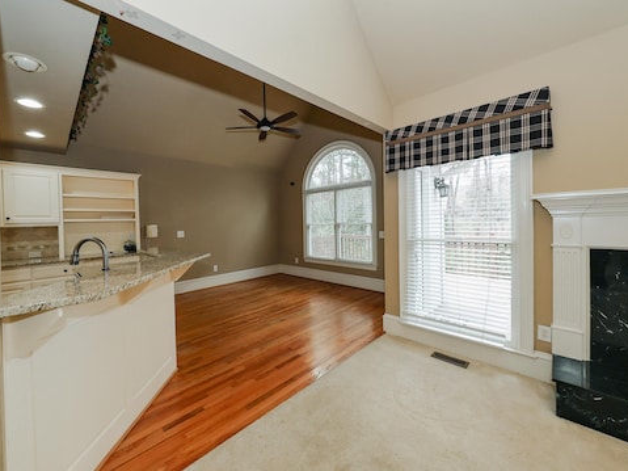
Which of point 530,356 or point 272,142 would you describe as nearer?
point 530,356

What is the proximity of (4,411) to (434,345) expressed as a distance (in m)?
3.04

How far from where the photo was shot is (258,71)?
1774mm

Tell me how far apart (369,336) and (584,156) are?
8.08 ft

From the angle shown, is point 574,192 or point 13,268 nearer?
point 574,192

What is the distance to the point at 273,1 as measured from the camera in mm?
1789

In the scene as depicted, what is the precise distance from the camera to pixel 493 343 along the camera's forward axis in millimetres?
2503

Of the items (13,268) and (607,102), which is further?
(13,268)

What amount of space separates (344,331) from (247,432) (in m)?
1.80

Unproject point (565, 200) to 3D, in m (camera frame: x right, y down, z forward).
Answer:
(1.81, -0.25, 2.04)

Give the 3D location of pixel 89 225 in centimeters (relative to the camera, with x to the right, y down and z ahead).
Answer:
(-345, -16, 422)

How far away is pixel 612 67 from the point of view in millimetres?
1976

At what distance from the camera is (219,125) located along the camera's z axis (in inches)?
193

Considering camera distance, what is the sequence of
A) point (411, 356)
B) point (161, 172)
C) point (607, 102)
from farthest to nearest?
1. point (161, 172)
2. point (411, 356)
3. point (607, 102)

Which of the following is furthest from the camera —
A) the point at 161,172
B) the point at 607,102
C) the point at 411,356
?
the point at 161,172

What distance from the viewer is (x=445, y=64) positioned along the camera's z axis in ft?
8.26

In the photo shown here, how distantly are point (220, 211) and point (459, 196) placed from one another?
4.72 metres

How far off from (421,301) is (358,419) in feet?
4.81

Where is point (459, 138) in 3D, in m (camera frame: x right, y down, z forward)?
(1.29, -0.86, 2.51)

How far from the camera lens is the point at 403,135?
2878 mm

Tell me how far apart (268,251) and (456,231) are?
487 centimetres

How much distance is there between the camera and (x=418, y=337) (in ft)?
9.73

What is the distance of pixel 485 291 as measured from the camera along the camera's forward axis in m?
2.57
